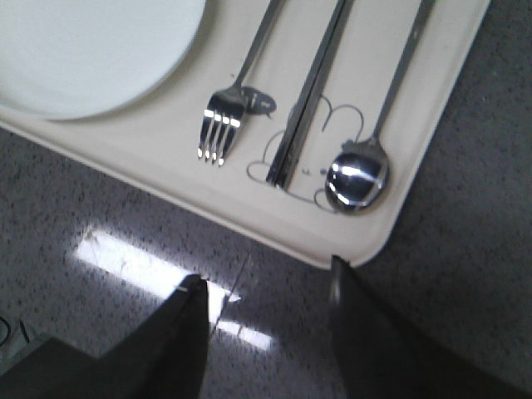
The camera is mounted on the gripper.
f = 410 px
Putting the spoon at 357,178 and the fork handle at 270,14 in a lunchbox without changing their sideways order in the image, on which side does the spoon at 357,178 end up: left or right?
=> right
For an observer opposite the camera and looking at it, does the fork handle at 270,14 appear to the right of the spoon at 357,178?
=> yes
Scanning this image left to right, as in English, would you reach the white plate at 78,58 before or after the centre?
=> before
